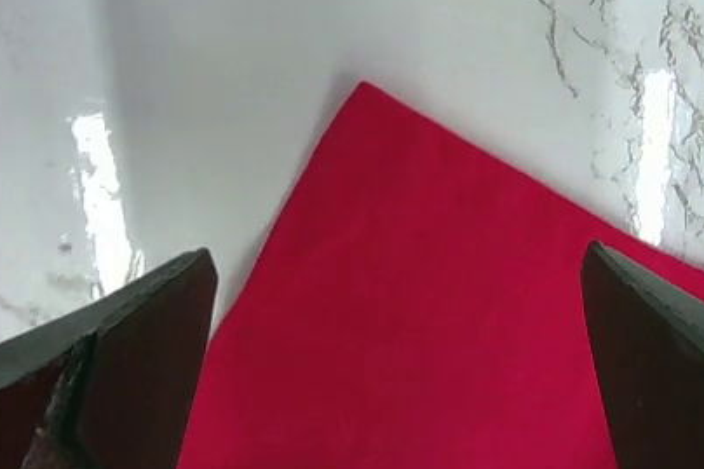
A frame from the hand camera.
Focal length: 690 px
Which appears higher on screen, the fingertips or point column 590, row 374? the fingertips
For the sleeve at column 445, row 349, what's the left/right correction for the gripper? 1.6 cm right
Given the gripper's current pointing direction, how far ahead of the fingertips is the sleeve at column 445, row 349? approximately 1.7 cm
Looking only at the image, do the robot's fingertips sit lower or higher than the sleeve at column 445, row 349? higher
